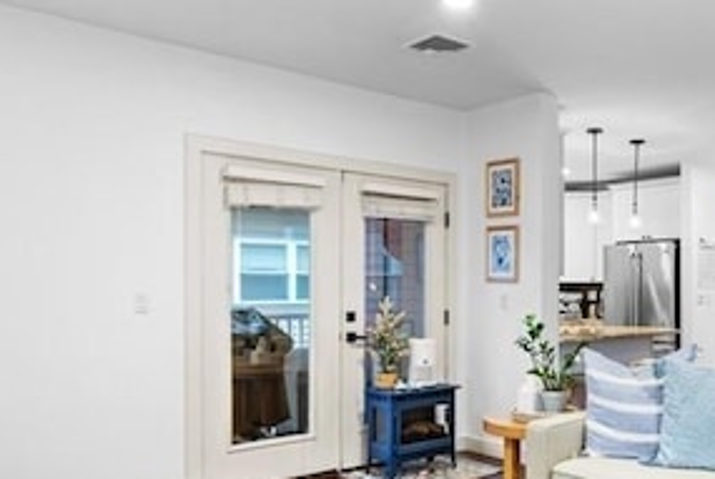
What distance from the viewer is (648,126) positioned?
19.7ft

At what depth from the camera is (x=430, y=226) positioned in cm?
566

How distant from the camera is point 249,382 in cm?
488

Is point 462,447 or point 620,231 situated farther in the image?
point 620,231

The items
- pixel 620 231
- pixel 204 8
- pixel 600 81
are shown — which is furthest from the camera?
pixel 620 231

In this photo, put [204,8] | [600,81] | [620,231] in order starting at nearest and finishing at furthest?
[204,8] → [600,81] → [620,231]

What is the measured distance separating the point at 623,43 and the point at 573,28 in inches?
14.8

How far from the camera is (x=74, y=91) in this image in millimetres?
4298

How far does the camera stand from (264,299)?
4.94 meters

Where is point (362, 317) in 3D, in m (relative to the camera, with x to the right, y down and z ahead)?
(0.05, 0.53, 5.25)

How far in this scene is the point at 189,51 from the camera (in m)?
4.66

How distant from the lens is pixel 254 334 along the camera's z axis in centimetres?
492

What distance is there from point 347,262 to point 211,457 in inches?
58.5

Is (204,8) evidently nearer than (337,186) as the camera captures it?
Yes

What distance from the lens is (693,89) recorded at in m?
4.88

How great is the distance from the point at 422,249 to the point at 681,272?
3508 mm

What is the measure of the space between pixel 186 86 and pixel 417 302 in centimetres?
210

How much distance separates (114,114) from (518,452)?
2.74m

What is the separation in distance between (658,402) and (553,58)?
220cm

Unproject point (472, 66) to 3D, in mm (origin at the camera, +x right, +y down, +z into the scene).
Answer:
(707, -1022, 4658)

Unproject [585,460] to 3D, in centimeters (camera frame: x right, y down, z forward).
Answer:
(96, 93, 309)

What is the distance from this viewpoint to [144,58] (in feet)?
14.8

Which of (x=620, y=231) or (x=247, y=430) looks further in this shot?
(x=620, y=231)
